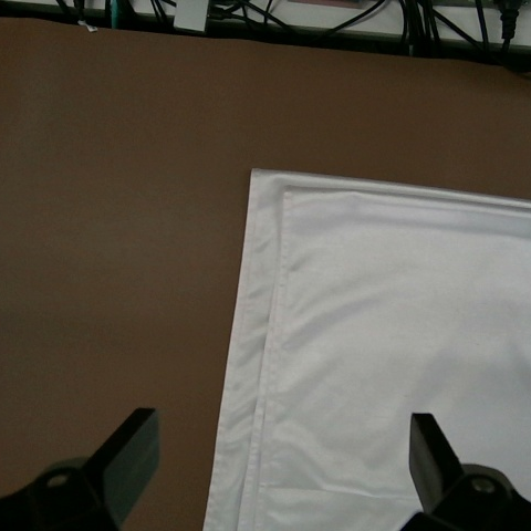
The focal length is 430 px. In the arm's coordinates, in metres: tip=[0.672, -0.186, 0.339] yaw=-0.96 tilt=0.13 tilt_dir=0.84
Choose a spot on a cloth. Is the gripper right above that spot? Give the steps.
Cloth: pixel (497, 315)
Where the gripper would land: (312, 334)
Gap right in the image ≈ 0.216 m
Gap up in the image ≈ 0.017 m
Image right, in the arm's axes = (cos(yaw), sin(yaw)) = (cos(-0.96), sin(-0.96)) = (0.574, -0.819)
Image up, in the arm's axes = (-sin(yaw), cos(yaw)) = (0.819, 0.574)
Move = gap right × image right + gap up × image up = 0.216 × (0.574, -0.819) + 0.017 × (0.819, 0.574) = (0.138, -0.167) m
Goal = tip + move = (0.672, -0.186) + (0.138, -0.167) = (0.810, -0.353) m
Distance to move = √(0.138² + (-0.167)²) = 0.217 m
Lined up (within 0.02 m)? 0.217 ≥ 0.02, so no
